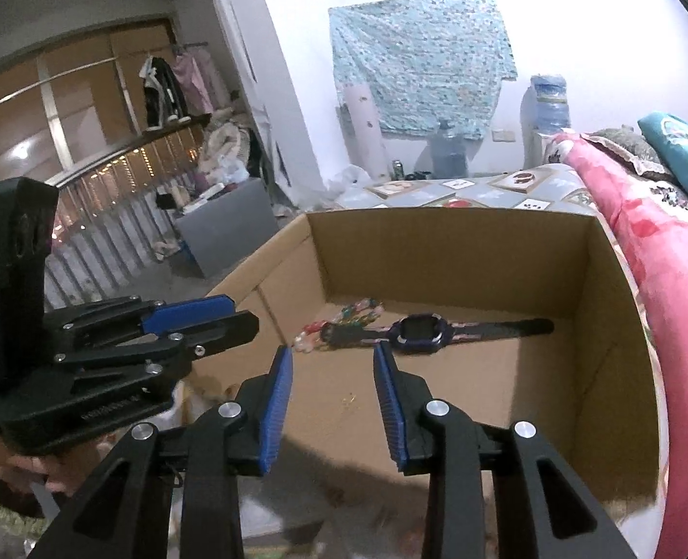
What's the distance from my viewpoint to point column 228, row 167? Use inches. 64.8 in
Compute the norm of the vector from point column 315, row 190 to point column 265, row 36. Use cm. 114.7 cm
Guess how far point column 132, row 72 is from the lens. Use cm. 168.2 cm
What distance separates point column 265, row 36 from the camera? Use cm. 135.9 cm
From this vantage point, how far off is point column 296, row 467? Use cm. 19.8 cm
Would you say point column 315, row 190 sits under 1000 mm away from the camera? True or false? false
